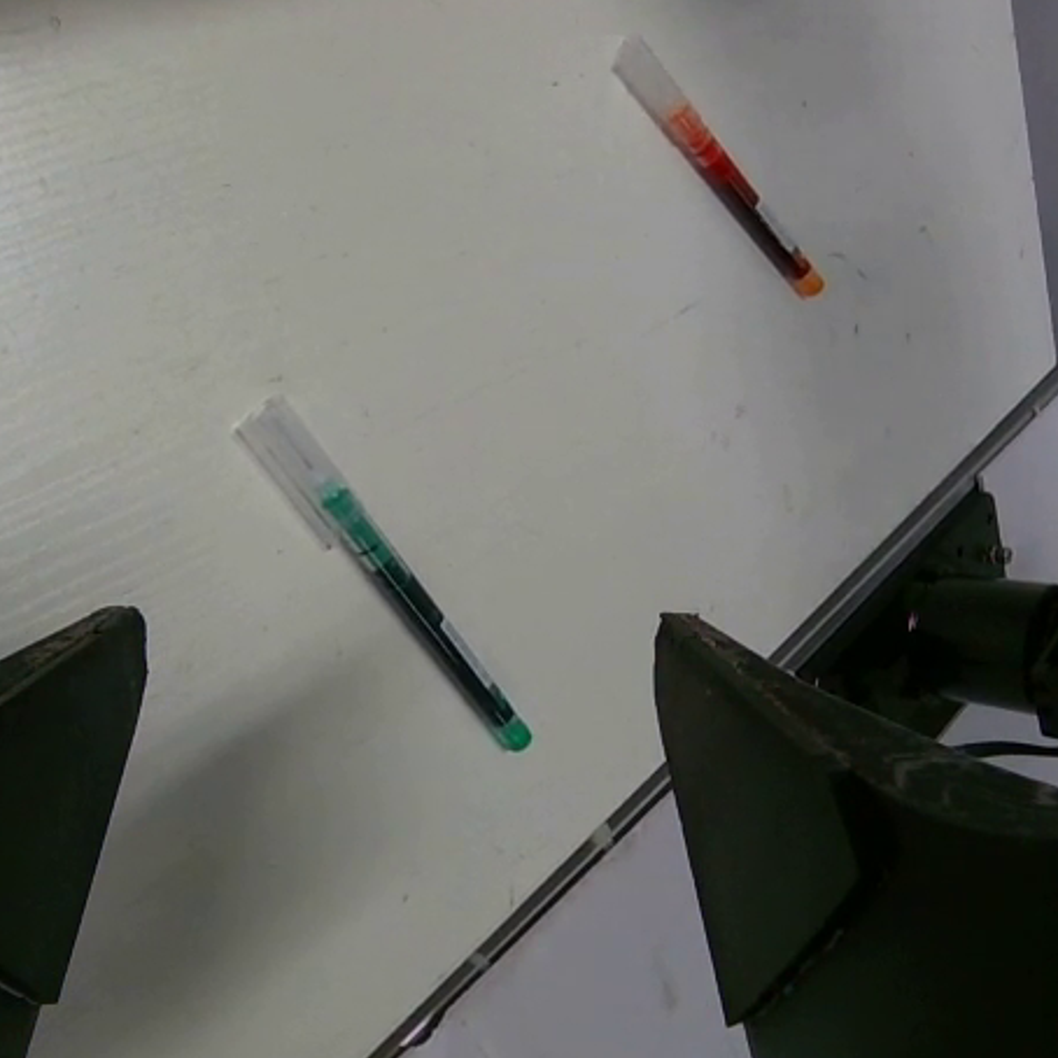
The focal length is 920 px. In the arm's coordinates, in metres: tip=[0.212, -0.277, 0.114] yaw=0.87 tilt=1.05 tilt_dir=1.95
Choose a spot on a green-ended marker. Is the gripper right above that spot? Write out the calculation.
Green-ended marker: at (271, 432)
Where the gripper would land: (150, 589)
Gap right in the picture ≈ 0.033 m
Gap up in the picture ≈ 0.041 m
Picture right, in the arm's axes = (cos(yaw), sin(yaw)) = (cos(0.87), sin(0.87)) = (0.645, 0.764)
Picture up, in the arm's axes = (-sin(yaw), cos(yaw)) = (-0.764, 0.645)
Move = gap right × picture right + gap up × picture up = 0.033 × (0.645, 0.764) + 0.041 × (-0.764, 0.645) = (-0.010, 0.052) m
New position = tip + move = (0.212, -0.277) + (-0.010, 0.052) = (0.202, -0.225) m
Distance to move = √((-0.010)² + 0.052²) = 0.053 m
Lined up (within 0.02 m)? 0.053 ≥ 0.02, so no
